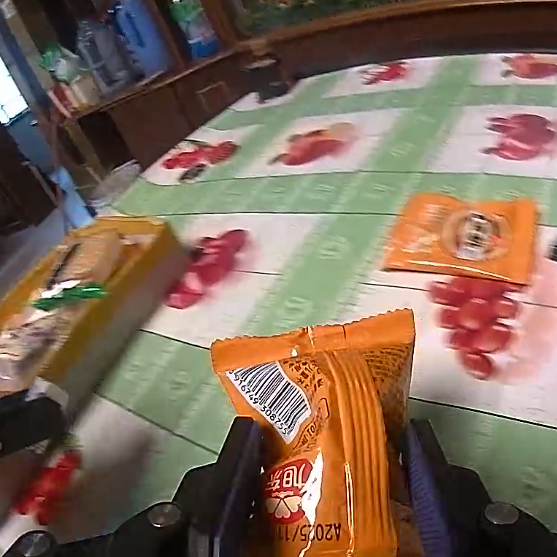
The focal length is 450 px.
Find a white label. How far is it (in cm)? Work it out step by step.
Pixel: (262, 385)
Edges: (256, 409), (289, 379)
Size in the image = √((289 − 256)² + (409 − 379)²) = 45 px
Actual size ≈ 1.2 cm
Depth = focal length × actual size ÷ size in the image = 450 × 1.2 ÷ 45 = 12.0 cm
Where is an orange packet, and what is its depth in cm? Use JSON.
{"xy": [331, 524], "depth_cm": 9.0}
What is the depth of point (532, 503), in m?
0.15
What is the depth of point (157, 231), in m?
0.32
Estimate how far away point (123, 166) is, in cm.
195.6
